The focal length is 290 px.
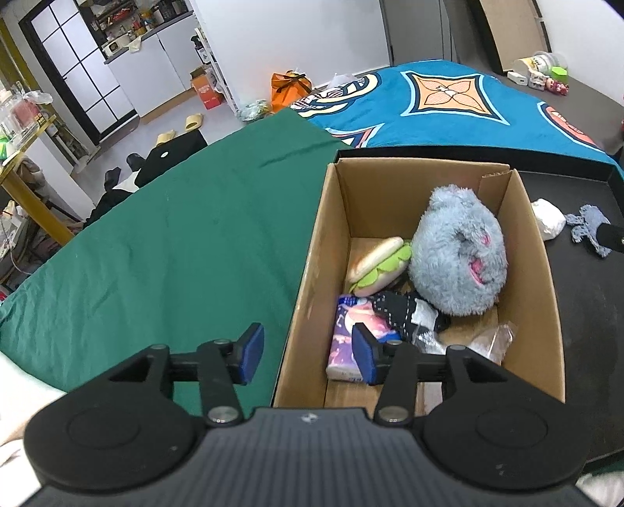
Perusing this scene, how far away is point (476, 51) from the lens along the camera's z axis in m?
0.51

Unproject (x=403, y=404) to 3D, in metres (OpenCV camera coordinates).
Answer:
(0.023, 0.035, 0.062)

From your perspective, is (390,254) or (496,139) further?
(496,139)

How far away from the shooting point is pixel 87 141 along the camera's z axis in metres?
2.24

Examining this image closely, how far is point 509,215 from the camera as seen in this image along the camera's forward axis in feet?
0.61

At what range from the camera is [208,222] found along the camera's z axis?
1.296 ft

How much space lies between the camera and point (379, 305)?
0.21 metres

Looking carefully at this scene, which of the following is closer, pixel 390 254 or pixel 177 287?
pixel 390 254

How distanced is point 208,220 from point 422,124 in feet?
1.17

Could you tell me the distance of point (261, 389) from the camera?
0.806ft

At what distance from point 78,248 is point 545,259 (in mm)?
723

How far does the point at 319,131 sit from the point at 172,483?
1.572ft

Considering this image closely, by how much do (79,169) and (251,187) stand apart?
294.4 cm

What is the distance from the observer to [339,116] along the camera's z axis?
1.496 ft

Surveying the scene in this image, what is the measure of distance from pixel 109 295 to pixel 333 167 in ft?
1.29

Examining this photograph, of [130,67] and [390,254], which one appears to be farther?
[130,67]

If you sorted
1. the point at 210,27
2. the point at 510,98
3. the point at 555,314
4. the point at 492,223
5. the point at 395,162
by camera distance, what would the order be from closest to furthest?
the point at 555,314 < the point at 492,223 < the point at 395,162 < the point at 510,98 < the point at 210,27

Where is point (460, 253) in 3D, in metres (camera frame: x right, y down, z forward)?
(0.108, -0.005, 0.186)

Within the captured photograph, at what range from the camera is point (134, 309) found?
347 millimetres

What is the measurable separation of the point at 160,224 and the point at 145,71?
2.32m

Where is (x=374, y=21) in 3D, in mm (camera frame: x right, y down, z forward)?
(364, -1311, 1164)

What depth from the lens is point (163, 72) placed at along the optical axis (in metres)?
1.86

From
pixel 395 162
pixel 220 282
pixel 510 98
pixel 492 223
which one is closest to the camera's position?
pixel 492 223
